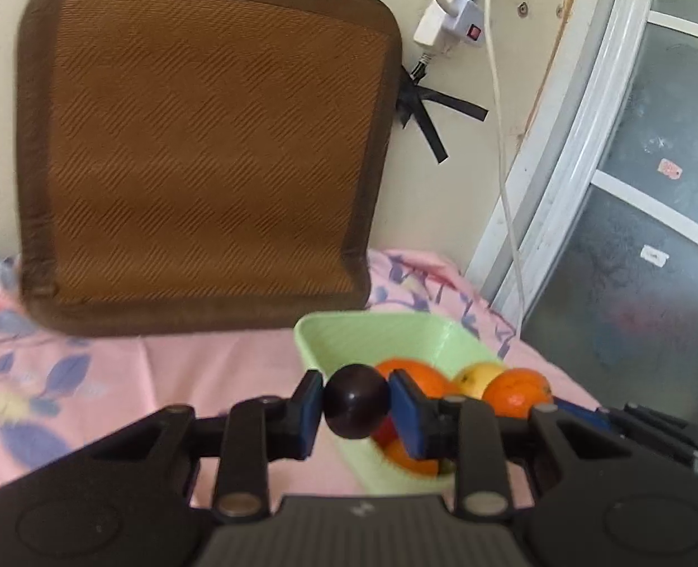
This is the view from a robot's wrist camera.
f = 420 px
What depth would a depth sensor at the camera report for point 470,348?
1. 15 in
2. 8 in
1. 15 in
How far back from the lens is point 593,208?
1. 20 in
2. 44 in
1. 20 in
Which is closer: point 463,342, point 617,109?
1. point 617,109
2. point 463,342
2. point 463,342
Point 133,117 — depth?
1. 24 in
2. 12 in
2. 12 in
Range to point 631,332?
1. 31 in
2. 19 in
2. 19 in
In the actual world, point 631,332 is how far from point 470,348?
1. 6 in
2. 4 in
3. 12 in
3. 12 in
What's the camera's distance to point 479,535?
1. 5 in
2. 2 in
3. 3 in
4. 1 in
2. 2 in
